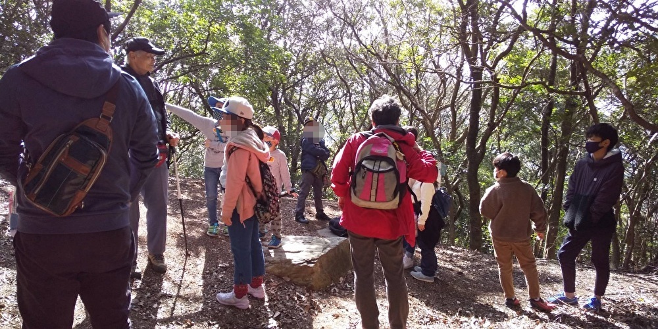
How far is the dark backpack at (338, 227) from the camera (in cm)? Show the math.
Edge pixels: (335, 217), (344, 237)
Actual size ≈ 34.8 cm
Apparent size = √((344 − 335)² + (237 − 217)²) = 22 px
Focal length ≈ 390 px
Distance = focal length × actual size / apparent size = 390 × 34.8 / 22 = 616.9 cm
